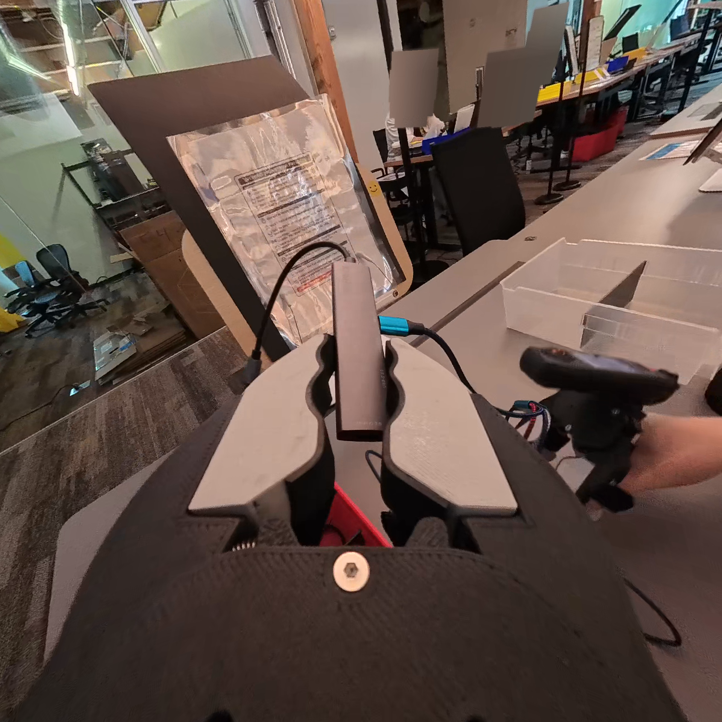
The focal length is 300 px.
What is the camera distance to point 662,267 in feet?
1.695

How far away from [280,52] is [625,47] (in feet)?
15.831

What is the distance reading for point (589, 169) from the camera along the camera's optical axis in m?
3.394

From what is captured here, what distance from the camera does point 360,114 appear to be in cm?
461.5

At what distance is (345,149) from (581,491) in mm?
540

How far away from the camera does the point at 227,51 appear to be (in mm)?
3161

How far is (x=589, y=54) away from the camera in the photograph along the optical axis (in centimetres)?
252.5

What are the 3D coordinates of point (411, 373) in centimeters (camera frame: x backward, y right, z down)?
(-10.3, 1.7, 0.4)

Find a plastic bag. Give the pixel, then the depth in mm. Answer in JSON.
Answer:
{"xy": [281, 203], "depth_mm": 445}

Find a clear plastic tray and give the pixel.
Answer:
(547,297)

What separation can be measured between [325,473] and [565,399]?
12.63 inches

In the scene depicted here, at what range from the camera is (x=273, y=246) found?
447 mm

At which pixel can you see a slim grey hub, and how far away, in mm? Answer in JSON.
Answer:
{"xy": [353, 312], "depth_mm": 142}

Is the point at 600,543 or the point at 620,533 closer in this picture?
the point at 600,543

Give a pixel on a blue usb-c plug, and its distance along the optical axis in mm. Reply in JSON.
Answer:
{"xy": [394, 326], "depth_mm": 146}

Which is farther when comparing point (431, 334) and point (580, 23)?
point (580, 23)

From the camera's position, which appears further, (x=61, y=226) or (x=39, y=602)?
(x=61, y=226)

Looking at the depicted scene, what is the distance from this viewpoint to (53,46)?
3.610m

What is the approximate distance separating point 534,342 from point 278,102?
1.910ft

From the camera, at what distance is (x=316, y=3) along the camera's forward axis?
223.8 cm

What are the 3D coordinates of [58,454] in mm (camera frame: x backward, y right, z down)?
(-1917, -1917, 589)

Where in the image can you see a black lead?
[289,273]
